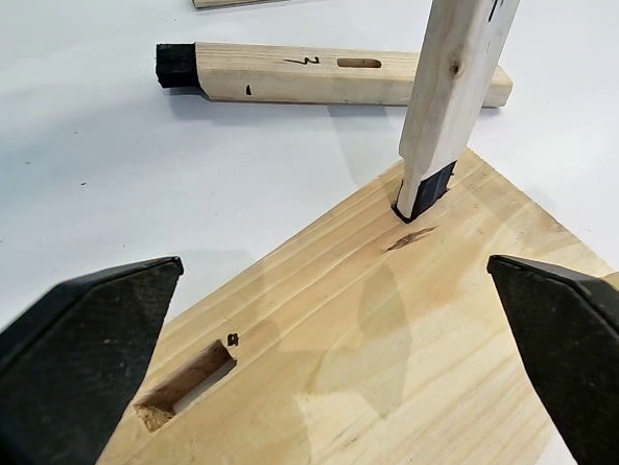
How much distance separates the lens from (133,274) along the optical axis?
0.080 meters

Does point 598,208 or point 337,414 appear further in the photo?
point 598,208

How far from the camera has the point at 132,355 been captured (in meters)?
0.077

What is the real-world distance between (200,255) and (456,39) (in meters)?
0.153

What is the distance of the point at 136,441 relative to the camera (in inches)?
4.54

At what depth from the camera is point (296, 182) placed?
8.05 inches

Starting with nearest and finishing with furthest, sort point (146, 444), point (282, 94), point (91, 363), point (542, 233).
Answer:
point (91, 363) < point (146, 444) < point (542, 233) < point (282, 94)

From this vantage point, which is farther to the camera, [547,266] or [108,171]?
[108,171]

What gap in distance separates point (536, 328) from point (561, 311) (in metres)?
0.011

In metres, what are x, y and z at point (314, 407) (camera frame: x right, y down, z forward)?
(0.002, 0.069, 0.122)

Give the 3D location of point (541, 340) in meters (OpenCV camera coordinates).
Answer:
(0.055, 0.026, 0.071)

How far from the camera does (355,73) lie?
221 mm

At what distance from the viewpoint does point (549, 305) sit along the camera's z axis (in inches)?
2.71

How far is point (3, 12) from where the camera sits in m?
0.270

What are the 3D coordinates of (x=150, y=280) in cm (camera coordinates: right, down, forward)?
(-4.2, 1.3, 8.6)

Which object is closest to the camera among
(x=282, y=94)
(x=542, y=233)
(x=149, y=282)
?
(x=149, y=282)

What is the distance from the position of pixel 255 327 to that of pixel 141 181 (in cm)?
12.3

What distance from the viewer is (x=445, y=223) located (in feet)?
0.542

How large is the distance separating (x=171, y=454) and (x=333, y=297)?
0.278 feet

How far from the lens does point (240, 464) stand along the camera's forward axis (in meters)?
0.113

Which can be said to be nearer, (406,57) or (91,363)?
(91,363)

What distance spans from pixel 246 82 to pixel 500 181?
17.1 centimetres

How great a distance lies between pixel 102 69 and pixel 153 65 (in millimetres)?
35
